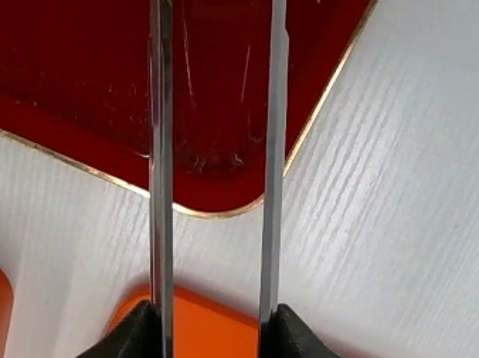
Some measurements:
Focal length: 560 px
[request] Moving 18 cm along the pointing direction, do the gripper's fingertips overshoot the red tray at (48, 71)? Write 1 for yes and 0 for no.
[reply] 1
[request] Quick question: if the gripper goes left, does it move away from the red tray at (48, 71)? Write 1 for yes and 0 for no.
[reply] 0
